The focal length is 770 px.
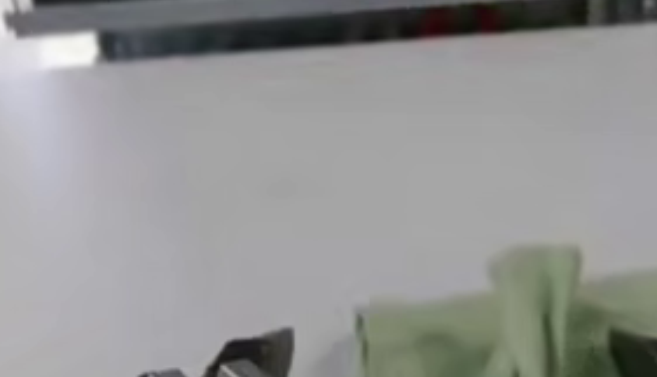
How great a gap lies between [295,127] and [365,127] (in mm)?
44

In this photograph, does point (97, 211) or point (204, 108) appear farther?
point (204, 108)

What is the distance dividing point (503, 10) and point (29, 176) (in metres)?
1.00

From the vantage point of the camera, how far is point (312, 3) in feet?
3.61

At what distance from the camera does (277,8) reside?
1.11 m

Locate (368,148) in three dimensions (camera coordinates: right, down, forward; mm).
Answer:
(23, -22, 433)

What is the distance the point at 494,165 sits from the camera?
0.40 meters

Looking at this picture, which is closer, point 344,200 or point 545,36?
point 344,200

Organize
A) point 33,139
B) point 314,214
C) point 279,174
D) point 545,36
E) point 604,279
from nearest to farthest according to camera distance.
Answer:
point 604,279 → point 314,214 → point 279,174 → point 33,139 → point 545,36

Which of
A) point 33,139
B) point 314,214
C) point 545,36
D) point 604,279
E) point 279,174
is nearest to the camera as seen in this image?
point 604,279

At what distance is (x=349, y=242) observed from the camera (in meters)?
0.35

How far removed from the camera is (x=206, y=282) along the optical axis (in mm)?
338

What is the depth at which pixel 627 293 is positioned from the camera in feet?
0.90

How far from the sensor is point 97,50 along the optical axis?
154.4 centimetres

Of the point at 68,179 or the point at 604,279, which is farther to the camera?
the point at 68,179

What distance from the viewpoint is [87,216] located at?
40.4 cm

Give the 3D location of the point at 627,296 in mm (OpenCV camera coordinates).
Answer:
(109, 39, 273)

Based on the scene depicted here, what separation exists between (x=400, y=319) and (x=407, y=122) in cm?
19.8

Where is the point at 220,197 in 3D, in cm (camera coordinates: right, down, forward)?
(-5.4, 0.4, 40.3)

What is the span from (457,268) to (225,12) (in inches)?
34.40

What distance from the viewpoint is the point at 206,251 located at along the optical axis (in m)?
0.36

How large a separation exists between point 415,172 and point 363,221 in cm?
5.1

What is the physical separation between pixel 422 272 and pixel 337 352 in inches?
2.21
